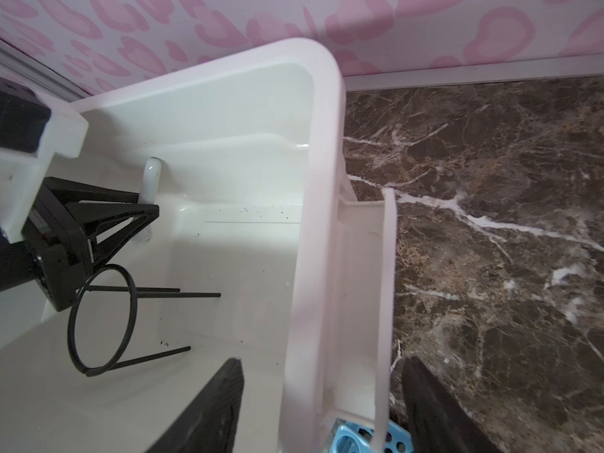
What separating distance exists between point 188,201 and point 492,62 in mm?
402

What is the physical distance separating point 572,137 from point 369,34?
0.711 feet

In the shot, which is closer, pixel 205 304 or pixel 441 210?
pixel 441 210

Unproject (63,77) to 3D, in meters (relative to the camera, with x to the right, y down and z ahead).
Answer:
(-0.491, -0.290, 0.565)

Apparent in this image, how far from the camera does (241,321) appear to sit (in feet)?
1.000

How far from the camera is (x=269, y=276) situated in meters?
0.301

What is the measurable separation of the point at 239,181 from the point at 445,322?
0.777 ft

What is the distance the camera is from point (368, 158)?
282mm

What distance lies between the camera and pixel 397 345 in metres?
0.230

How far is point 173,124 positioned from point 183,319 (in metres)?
0.244

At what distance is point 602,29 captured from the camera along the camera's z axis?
0.673 feet

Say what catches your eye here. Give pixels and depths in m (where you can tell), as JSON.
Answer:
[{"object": "black wire ring stand", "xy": [195, 293]}, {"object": "pestle", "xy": [151, 176], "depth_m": 0.261}]

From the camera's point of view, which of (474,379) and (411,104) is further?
(411,104)

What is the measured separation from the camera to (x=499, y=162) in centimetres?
22.4

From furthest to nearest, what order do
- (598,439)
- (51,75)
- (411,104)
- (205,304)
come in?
(51,75)
(205,304)
(411,104)
(598,439)

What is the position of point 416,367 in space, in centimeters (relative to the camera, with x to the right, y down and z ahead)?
(3.8, 4.3, 8.0)

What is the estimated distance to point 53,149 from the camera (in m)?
0.172

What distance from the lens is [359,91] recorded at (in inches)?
12.30
